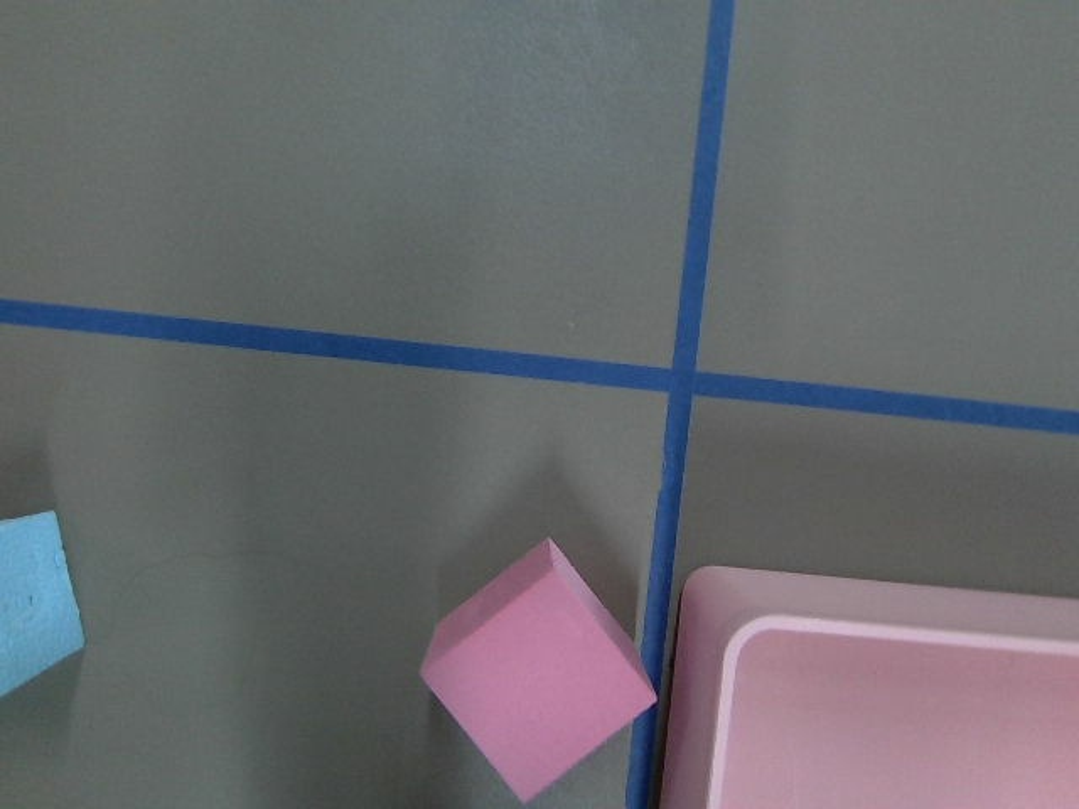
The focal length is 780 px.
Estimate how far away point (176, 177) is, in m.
0.33
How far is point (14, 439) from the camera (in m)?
0.33
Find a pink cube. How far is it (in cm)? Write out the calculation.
Pixel: (530, 664)
Edge pixels: (476, 595), (596, 747)
Size in pixels = sqrt((596 - 476)**2 + (747 - 595)**2) = 194 px
Actual size ~ 7.4 cm
Depth = focal length * actual size / size in pixels = 780 * 7.4 / 194 = 29.8 cm
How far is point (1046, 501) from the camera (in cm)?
33.6
